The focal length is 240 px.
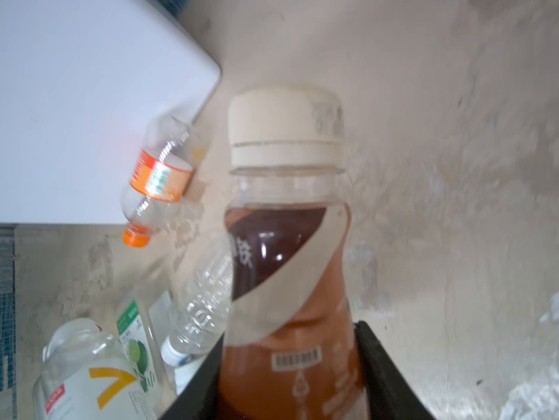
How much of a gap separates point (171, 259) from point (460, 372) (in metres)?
0.321

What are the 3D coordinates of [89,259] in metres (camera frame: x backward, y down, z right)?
(-0.444, 0.081, -0.331)

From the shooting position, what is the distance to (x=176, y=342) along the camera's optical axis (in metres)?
0.233

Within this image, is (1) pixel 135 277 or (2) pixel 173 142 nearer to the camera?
(2) pixel 173 142

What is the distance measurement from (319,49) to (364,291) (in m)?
0.224

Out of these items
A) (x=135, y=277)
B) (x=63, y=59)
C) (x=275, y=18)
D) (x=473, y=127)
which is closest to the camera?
(x=473, y=127)

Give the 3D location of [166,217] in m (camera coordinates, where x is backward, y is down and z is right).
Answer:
(-0.326, 0.009, -0.148)

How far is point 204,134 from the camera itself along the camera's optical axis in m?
0.315

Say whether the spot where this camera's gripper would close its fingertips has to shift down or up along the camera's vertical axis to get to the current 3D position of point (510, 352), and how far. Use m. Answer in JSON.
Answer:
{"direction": "down", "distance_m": 0.037}

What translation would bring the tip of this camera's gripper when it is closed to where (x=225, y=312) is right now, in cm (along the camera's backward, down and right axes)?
(-11.3, 3.2, -5.2)

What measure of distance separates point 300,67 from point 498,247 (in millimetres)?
229

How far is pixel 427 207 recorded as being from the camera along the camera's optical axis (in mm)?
174

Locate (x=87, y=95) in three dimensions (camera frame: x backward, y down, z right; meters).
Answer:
(-0.236, -0.102, -0.180)

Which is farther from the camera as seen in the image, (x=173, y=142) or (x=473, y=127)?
(x=173, y=142)

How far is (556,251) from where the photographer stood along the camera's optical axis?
13.4 cm

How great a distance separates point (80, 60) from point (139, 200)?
132 millimetres

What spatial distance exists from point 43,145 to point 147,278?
0.186 metres

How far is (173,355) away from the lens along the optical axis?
0.786 feet

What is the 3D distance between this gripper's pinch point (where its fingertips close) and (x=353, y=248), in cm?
12.3

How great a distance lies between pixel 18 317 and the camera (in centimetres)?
59.2

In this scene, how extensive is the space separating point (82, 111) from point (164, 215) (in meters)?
0.130

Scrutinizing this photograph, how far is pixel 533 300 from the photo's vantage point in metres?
0.138

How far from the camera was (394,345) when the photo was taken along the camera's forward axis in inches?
6.98

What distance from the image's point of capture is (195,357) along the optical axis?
0.780 ft

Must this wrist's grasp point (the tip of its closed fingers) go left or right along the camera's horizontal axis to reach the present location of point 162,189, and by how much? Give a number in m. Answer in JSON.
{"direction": "left", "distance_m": 0.138}

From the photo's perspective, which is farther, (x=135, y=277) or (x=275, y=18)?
(x=135, y=277)

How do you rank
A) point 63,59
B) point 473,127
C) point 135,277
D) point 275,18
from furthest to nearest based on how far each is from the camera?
1. point 135,277
2. point 275,18
3. point 63,59
4. point 473,127
